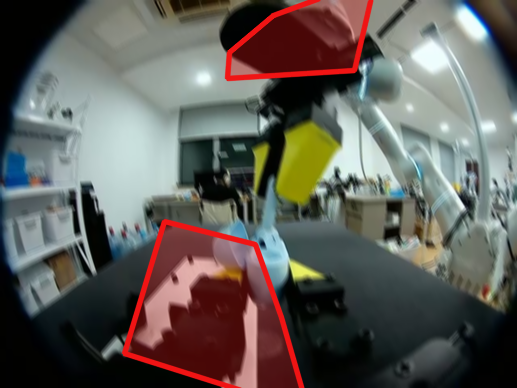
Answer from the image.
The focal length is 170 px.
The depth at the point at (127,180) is 1.8 m.
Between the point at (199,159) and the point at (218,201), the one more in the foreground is the point at (218,201).
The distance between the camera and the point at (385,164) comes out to 2.7 m.
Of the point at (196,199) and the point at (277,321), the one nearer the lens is the point at (277,321).
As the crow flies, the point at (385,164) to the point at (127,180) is 4.4 m.
